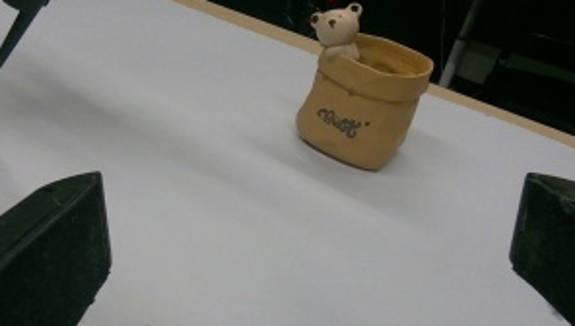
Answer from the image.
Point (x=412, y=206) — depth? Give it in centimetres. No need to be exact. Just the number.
29

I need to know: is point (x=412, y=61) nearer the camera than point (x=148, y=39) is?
yes

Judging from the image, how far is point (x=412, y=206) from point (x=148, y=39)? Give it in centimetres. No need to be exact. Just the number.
33

